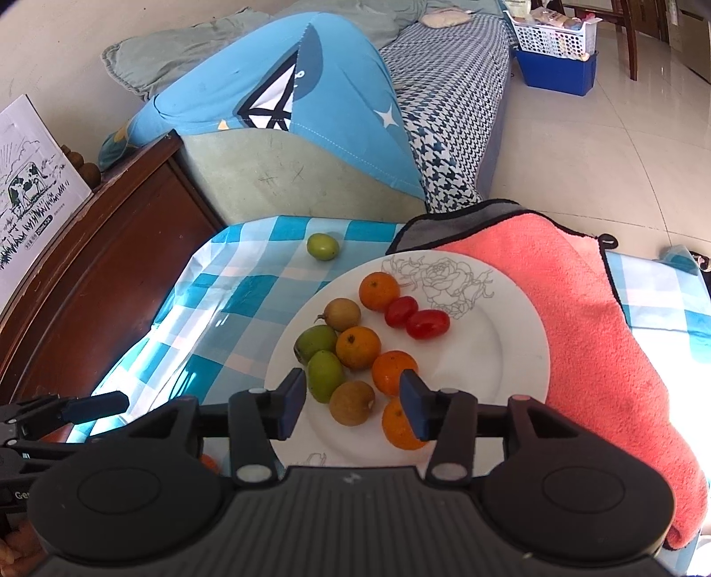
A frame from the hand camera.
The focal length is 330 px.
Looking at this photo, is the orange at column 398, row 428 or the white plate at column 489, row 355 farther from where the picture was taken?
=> white plate
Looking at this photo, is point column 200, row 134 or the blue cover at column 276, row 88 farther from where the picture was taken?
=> point column 200, row 134
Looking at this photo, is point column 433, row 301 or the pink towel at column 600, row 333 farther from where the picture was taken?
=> point column 433, row 301
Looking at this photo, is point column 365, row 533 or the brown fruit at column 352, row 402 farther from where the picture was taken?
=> brown fruit at column 352, row 402
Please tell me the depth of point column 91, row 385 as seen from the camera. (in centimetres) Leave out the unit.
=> 31.9
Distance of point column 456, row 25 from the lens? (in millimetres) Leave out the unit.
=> 961
